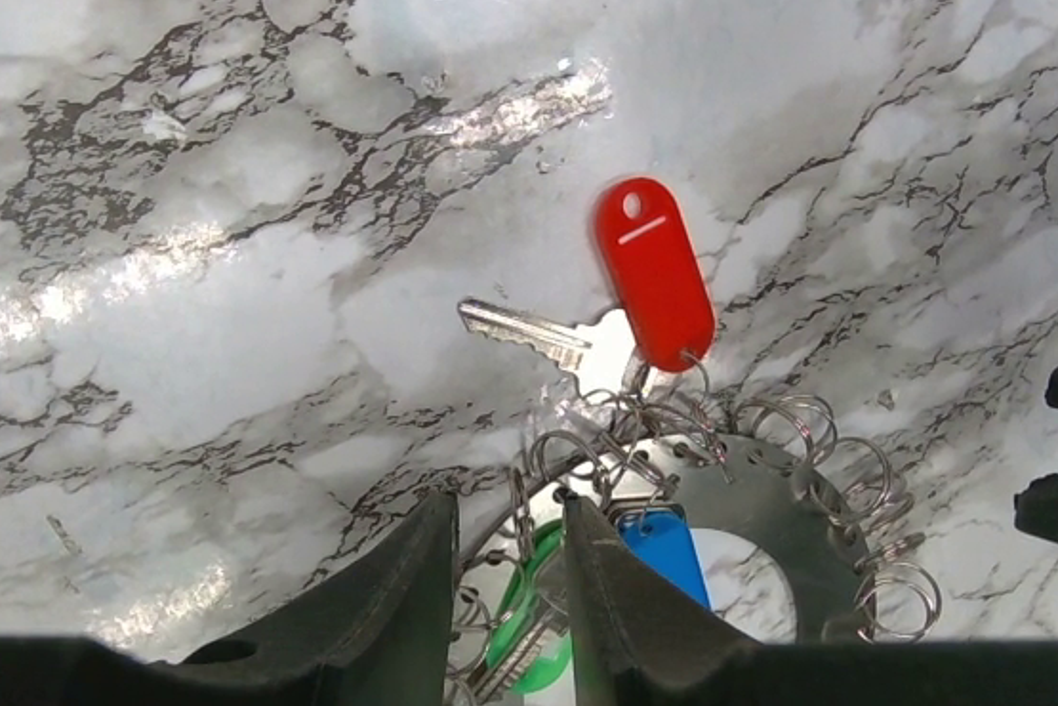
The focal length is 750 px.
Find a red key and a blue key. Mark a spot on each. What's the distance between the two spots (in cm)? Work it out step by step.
Red key: pixel (639, 226), depth ≈ 17.6 cm
Blue key: pixel (656, 537), depth ≈ 19.3 cm
Difference across the image ≈ 7.6 cm
Depth difference = 19.3 − 17.6 = 1.7 cm
Straight-line distance = √(difference across the image² + depth difference²) = √(7.6² + 1.7²) = 7.8 cm
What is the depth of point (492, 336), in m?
0.176
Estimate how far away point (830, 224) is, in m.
0.195
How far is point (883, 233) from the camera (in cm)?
20.1
